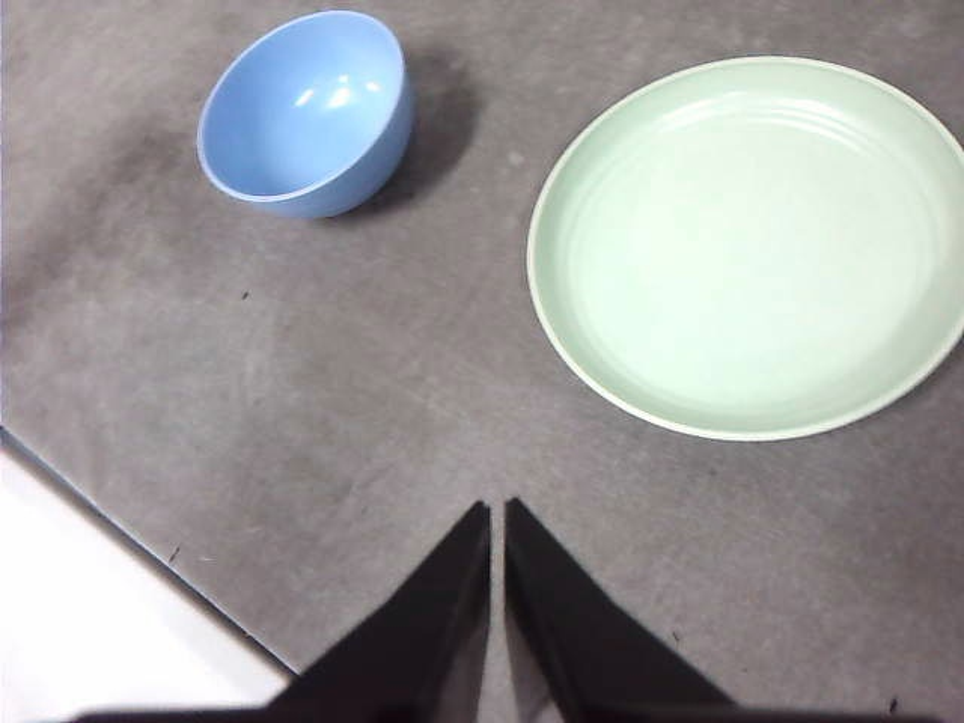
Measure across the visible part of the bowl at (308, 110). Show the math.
Physical span: about 13.1 cm
Edge pixels: (201, 114), (414, 114)
Apparent span = 414 - 201 = 213 px
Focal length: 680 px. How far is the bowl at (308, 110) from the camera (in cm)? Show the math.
Depth = focal length * physical span / apparent span = 680 * 13.1 / 213 = 41.8 cm
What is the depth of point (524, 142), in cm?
40.4
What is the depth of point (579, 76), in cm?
41.0
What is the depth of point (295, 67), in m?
0.44
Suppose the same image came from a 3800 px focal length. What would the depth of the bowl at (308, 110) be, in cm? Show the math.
Depth = focal length * physical span / apparent span = 3800 * 13.1 / 213 = 233.7 cm
